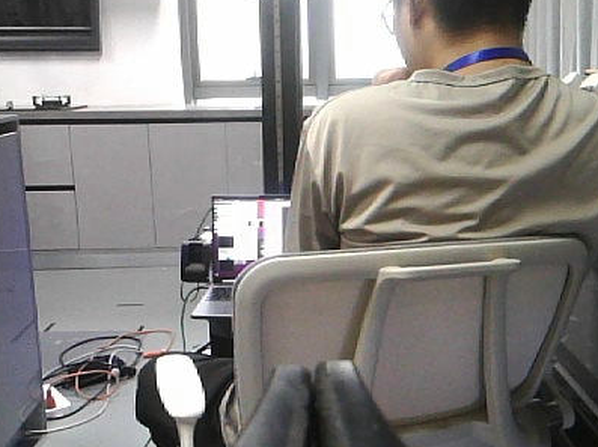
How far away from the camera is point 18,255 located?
2.01m

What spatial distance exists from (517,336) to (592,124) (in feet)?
0.88

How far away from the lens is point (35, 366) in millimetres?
2158

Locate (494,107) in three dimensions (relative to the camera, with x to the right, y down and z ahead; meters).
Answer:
(0.223, -0.132, 0.845)

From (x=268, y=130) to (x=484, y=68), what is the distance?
47.68 inches

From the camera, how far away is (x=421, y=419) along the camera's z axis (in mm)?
911

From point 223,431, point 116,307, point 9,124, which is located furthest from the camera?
point 116,307

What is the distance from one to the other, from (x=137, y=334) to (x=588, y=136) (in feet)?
7.89

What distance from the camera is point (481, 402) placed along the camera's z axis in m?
0.93

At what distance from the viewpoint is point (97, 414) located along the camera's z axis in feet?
7.47

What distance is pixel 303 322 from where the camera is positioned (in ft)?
2.71

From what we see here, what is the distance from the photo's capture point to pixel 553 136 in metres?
0.86

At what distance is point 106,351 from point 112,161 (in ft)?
4.23

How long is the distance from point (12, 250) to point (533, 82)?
4.983 feet

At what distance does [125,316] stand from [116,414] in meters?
0.96

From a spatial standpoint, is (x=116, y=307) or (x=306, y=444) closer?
(x=306, y=444)

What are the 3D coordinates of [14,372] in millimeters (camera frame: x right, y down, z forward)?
(-749, 393, 1991)

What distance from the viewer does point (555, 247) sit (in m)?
0.85

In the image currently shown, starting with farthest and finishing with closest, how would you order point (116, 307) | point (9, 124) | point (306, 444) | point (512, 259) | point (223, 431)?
1. point (116, 307)
2. point (9, 124)
3. point (223, 431)
4. point (512, 259)
5. point (306, 444)

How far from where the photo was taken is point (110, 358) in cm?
268.1

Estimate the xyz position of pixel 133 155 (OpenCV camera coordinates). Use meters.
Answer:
(-0.845, -0.348, 3.826)
